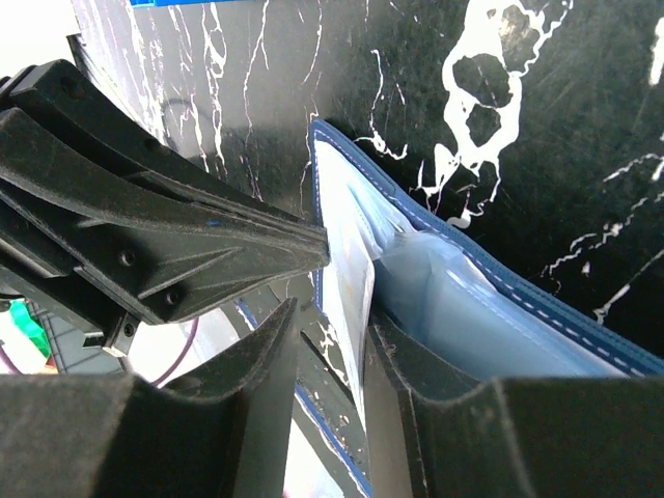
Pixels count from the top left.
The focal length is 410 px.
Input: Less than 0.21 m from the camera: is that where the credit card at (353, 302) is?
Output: yes
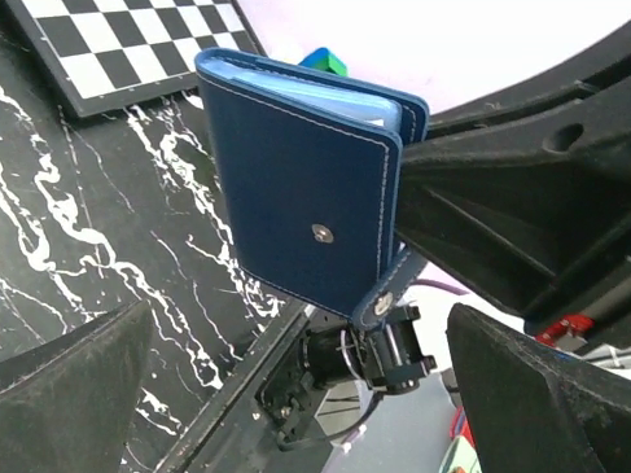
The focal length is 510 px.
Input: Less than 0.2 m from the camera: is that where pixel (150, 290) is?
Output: no
